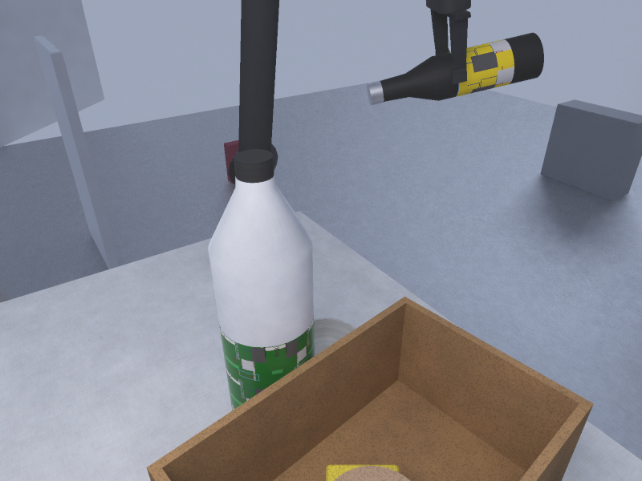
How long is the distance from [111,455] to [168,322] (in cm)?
20.8

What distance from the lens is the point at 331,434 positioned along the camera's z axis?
0.514 metres

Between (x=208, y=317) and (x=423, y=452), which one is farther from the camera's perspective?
(x=208, y=317)

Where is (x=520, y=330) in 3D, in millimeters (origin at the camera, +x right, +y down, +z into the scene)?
(839, 380, 2030)

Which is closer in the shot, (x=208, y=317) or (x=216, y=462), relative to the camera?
(x=216, y=462)

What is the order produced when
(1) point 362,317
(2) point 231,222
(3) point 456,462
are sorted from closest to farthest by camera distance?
(2) point 231,222
(3) point 456,462
(1) point 362,317

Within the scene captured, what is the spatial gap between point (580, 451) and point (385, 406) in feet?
0.666

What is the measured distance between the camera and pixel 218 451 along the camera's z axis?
1.293 feet

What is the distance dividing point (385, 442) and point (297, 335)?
0.582 ft

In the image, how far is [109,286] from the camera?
0.750 m

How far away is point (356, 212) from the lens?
2.952 metres

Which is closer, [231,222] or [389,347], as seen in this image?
[231,222]

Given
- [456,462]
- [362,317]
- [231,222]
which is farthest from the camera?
[362,317]

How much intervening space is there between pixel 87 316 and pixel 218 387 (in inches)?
9.85

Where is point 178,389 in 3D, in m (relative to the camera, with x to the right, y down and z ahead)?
(-0.169, 0.177, 0.573)

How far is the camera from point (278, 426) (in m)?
0.440

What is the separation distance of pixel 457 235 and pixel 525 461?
91.46 inches

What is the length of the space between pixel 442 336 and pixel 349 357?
0.099m

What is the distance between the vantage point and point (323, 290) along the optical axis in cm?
73.8

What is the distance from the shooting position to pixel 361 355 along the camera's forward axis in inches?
19.53

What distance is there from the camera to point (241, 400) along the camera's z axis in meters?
0.458

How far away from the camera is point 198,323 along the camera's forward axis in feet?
2.212

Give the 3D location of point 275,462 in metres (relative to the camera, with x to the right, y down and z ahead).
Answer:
(-0.043, 0.212, 0.460)
